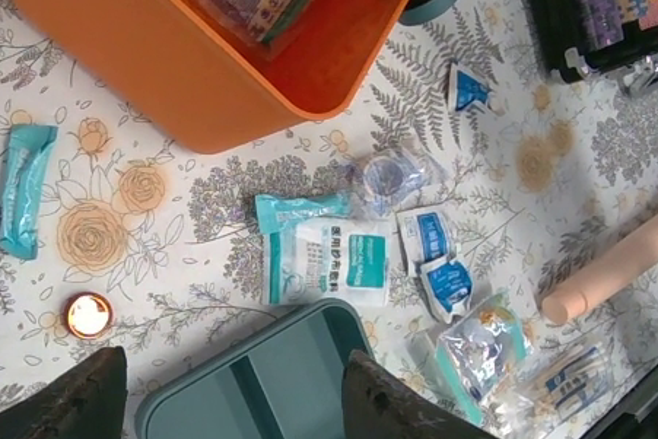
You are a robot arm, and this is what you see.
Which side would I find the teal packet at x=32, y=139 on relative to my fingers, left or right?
left
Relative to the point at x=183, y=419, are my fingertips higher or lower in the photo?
higher
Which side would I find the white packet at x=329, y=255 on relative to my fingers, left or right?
right
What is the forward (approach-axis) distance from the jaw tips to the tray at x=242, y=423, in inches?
4.1in
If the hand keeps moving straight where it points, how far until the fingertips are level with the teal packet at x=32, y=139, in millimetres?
188mm
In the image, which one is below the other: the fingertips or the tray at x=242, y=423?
the tray at x=242, y=423
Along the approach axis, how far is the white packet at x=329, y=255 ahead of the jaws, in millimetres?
200mm
